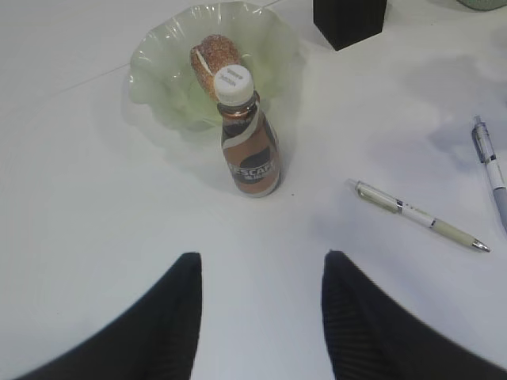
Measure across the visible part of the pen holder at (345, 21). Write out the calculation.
True span ≈ 9.0 cm
Edge pixels: (316, 25), (383, 25)
Span in pixels = 383 − 316 = 67 px
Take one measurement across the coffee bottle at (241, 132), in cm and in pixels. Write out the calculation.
True span ≈ 4.6 cm
Edge pixels: (222, 139), (268, 123)
Span in pixels = √((268 − 222)² + (139 − 123)²) = 49 px
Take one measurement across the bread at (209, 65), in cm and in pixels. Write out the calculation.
True span ≈ 6.5 cm
Edge pixels: (199, 82), (226, 38)
Span in pixels = √((226 − 199)² + (82 − 38)²) = 52 px
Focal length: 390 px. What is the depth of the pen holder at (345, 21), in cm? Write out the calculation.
Distance from the camera = focal length × true span / span in pixels = 390 × 9.0 / 67 = 52.4 cm
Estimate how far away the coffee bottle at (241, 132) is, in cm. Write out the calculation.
Distance from the camera = focal length × true span / span in pixels = 390 × 4.6 / 49 = 36.6 cm
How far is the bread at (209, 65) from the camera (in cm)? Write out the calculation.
Distance from the camera = focal length × true span / span in pixels = 390 × 6.5 / 52 = 48.8 cm
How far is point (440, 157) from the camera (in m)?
0.433
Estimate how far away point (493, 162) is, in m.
0.413
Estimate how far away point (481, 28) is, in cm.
51.6
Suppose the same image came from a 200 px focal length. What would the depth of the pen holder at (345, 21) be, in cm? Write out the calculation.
Distance from the camera = focal length × true span / span in pixels = 200 × 9.0 / 67 = 26.9 cm
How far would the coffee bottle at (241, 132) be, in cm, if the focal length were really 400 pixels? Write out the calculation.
Distance from the camera = focal length × true span / span in pixels = 400 × 4.6 / 49 = 37.6 cm
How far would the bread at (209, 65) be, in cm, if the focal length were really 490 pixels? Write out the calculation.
Distance from the camera = focal length × true span / span in pixels = 490 × 6.5 / 52 = 61.2 cm
